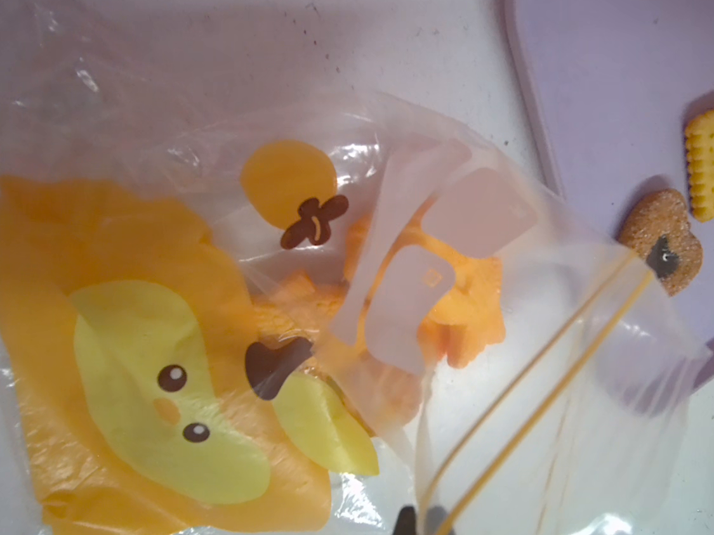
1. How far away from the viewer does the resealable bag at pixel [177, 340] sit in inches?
It's about 5 inches away.
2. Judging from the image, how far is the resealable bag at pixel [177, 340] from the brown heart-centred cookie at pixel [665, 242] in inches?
Around 8 inches, point to point.
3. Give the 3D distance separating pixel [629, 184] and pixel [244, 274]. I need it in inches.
Close to 7 inches.
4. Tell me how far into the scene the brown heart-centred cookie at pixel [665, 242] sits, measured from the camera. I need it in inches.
That's 7 inches.
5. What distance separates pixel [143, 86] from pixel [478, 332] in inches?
They're about 5 inches apart.
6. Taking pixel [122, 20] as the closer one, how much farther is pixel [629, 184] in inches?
Approximately 2 inches.
